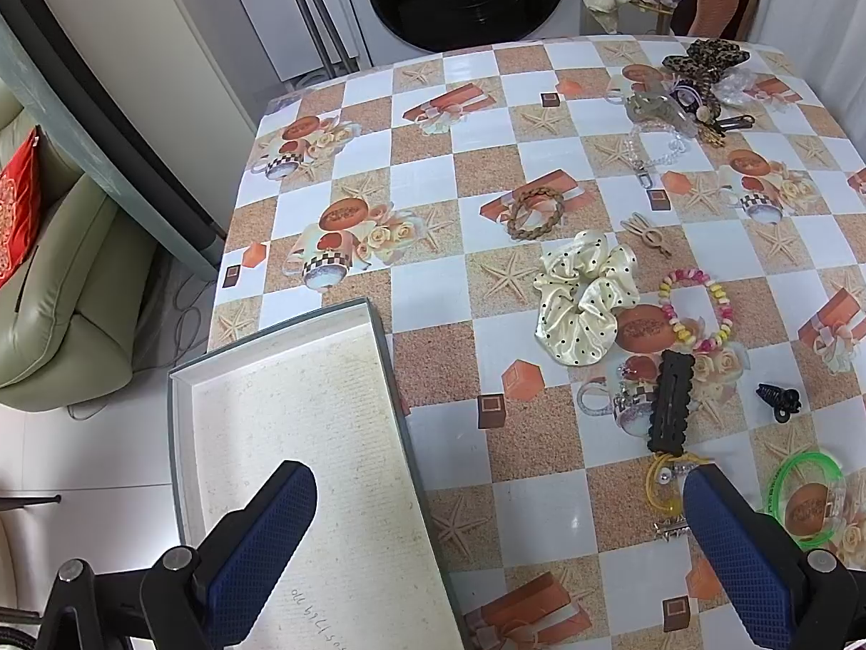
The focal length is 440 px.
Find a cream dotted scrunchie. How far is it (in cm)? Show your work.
Location: (577, 332)
Opposite edges: (584, 231), (589, 364)
Span in the image = √((589 - 584)² + (364 - 231)²) = 133 px
True span ≈ 9.9 cm
Distance from the camera = focal length × true span / span in the image = 440 × 9.9 / 133 = 32.8 cm
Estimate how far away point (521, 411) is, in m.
0.321
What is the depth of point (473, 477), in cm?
30.5
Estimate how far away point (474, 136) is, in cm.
43.3
